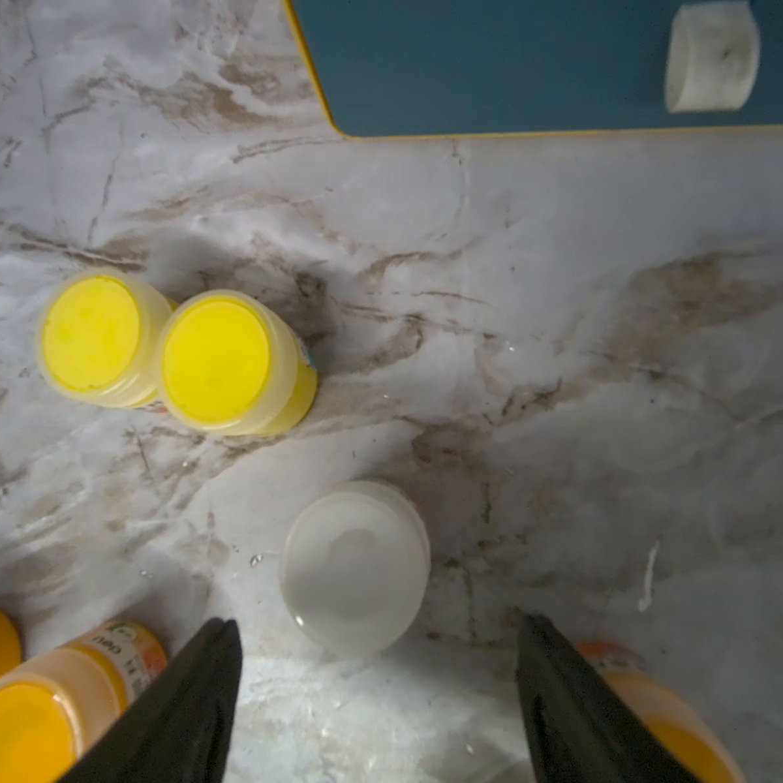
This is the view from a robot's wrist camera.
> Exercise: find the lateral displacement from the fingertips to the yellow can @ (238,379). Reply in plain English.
To line the gripper up with the yellow can @ (238,379), it needs to move 0.035 meters to the left.
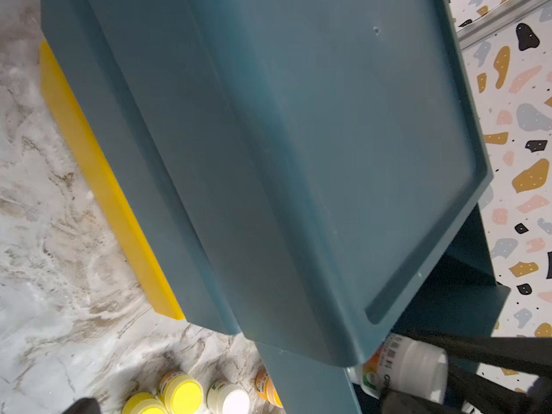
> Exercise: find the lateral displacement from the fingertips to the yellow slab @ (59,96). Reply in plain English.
To line the gripper up with the yellow slab @ (59,96), it needs to move 0.126 meters to the left.
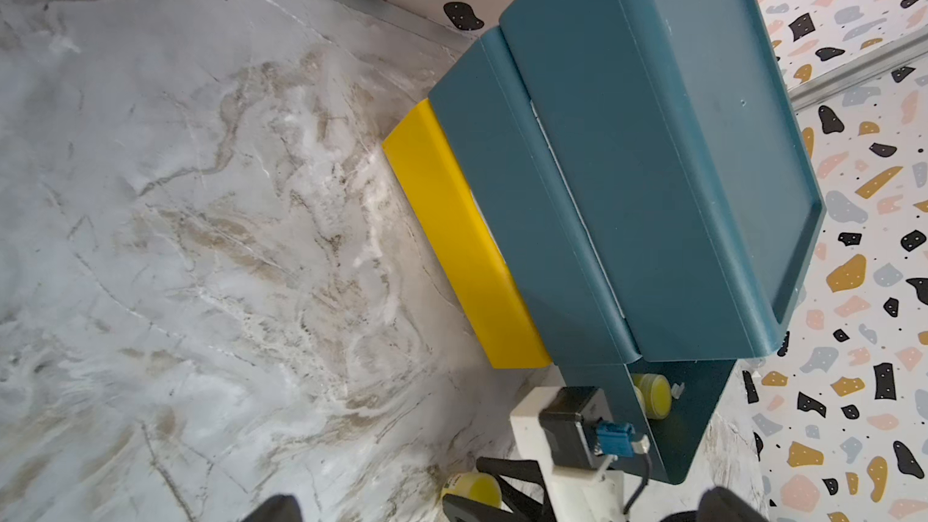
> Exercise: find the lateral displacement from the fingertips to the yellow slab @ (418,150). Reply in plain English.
To line the gripper up with the yellow slab @ (418,150), it needs to move 0.058 meters to the left.
